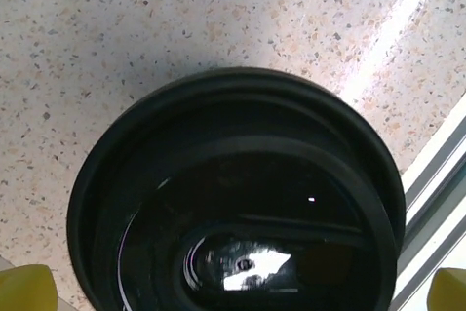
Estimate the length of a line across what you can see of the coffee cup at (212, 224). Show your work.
True span ≈ 8.9 cm
Endpoints: (66, 224), (404, 224)
Apparent span = 404 - 66 = 338 px
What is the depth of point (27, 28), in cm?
17.8
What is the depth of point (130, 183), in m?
0.082
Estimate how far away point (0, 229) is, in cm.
21.2
